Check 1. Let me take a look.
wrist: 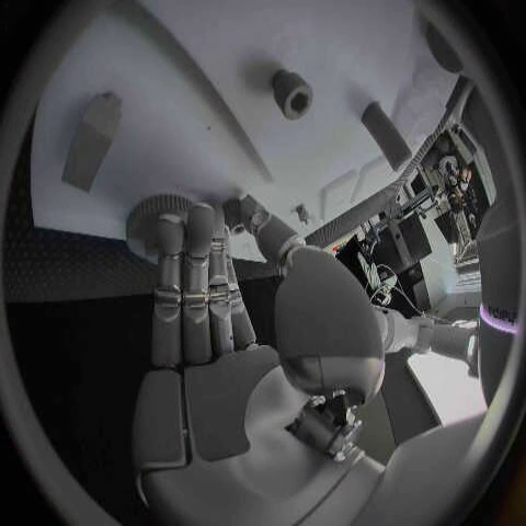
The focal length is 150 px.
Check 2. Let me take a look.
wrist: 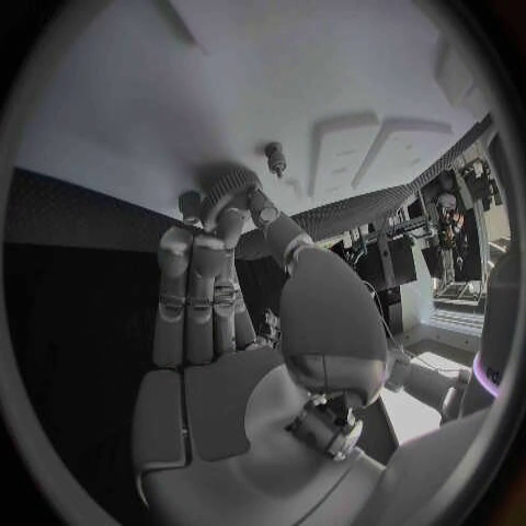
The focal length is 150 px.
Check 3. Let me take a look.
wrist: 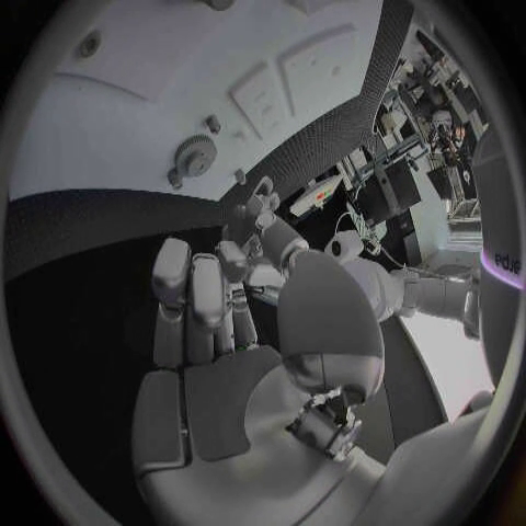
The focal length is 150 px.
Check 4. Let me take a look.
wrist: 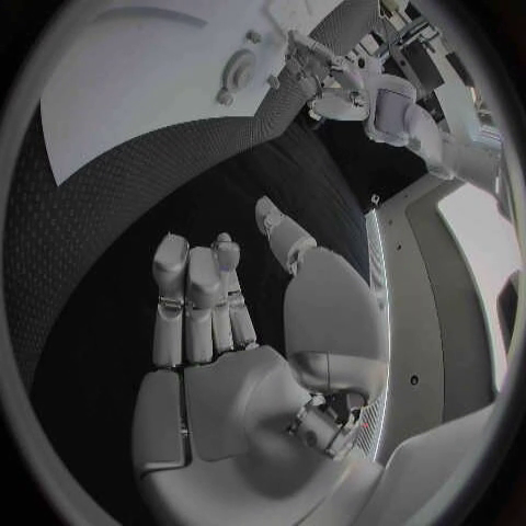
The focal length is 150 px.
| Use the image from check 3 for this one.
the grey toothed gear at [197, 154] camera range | 16.2 cm. |
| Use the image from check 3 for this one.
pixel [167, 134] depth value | 12.4 cm. |
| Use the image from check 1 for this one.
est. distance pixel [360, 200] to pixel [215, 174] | 31.6 cm. |
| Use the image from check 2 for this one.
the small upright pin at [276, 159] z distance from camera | 9.4 cm. |
